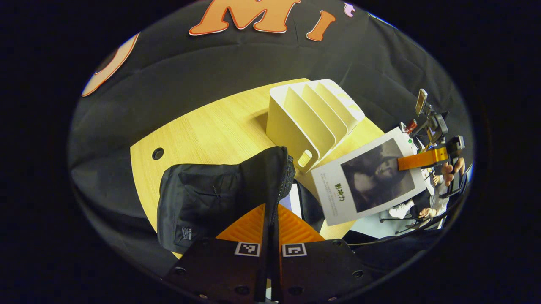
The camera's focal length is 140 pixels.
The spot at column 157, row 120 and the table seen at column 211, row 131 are 31 cm apart.
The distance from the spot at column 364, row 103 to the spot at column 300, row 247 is 115 cm.
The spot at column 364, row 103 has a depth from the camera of 79 cm.
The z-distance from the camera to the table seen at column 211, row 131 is 48 cm.
